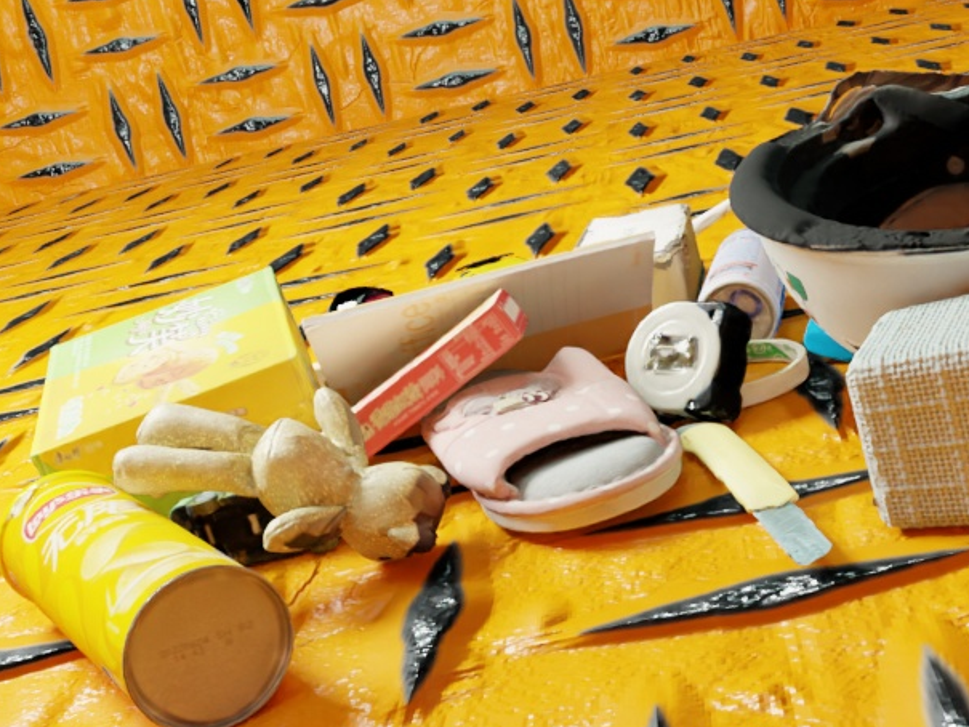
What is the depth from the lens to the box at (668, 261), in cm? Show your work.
Edge pixels: (577, 247), (698, 247)
True size parallel to the image plane ≈ 8.9 cm
Size in pixels = 698 - 577 = 121 px
Focal length ≈ 1470 px
Distance = focal length · true size / size in pixels = 1470 · 8.9 / 121 = 108.1 cm
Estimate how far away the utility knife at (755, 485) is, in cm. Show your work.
Edge pixels: (693, 423), (825, 556)
True size parallel to the image plane ≈ 8.8 cm
Size in pixels = √((825 - 693)² + (556 - 423)²) = 187 px
Distance = focal length · true size / size in pixels = 1470 · 8.8 / 187 = 69.2 cm
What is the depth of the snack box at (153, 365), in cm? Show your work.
Edge pixels: (30, 453), (312, 350)
True size parallel to the image plane ≈ 18.8 cm
Size in pixels = √((312 - 30)² + (453 - 350)²) = 300 px
Distance = focal length · true size / size in pixels = 1470 · 18.8 / 300 = 92.1 cm
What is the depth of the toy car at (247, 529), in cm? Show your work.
Edge pixels: (187, 498), (324, 552)
True size parallel to the image plane ≈ 7.6 cm
Size in pixels = √((324 - 187)² + (552 - 498)²) = 147 px
Distance = focal length · true size / size in pixels = 1470 · 7.6 / 147 = 76.0 cm
